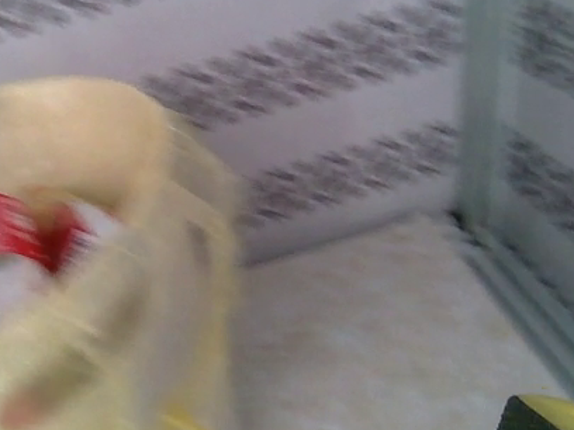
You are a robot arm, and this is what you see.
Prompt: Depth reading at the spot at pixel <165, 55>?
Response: 48.3 cm

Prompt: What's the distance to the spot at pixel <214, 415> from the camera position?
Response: 31.0 cm

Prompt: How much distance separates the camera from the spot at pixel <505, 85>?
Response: 55.1 cm

